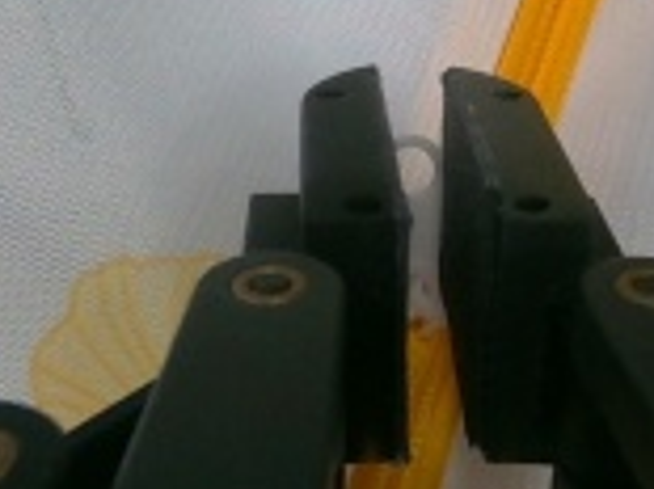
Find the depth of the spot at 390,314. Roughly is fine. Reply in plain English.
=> From where the picture was taken, the spot at 390,314 is about 7 cm away.
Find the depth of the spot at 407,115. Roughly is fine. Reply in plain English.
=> From where the picture was taken, the spot at 407,115 is about 11 cm away.
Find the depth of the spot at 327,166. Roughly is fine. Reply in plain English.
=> From where the picture was taken, the spot at 327,166 is about 8 cm away.
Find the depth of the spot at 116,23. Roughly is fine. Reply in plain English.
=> From where the picture was taken, the spot at 116,23 is about 12 cm away.
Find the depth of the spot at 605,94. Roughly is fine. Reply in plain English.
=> From where the picture was taken, the spot at 605,94 is about 12 cm away.
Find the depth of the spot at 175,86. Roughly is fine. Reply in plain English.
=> From where the picture was taken, the spot at 175,86 is about 12 cm away.
